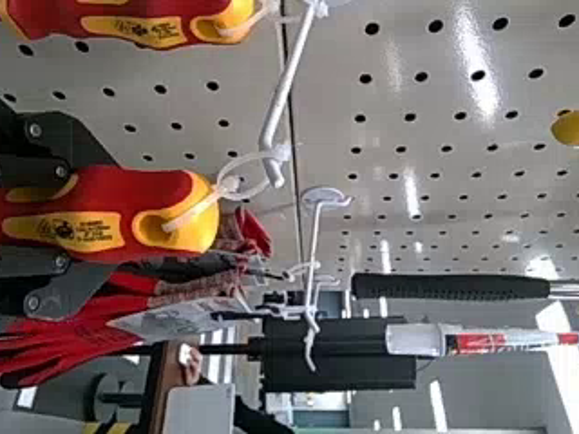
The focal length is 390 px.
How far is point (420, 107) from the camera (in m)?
0.224
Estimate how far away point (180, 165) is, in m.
0.268
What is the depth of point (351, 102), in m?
0.221
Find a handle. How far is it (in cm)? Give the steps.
Location: (482, 286)
Edge pixels: (351, 286), (549, 289)
Span in pixels = √((549 - 351)² + (289 - 286)²) = 198 px
Actual span ≈ 13.2 cm
Distance = focal length × actual span / span in pixels = 390 × 13.2 / 198 = 26.0 cm
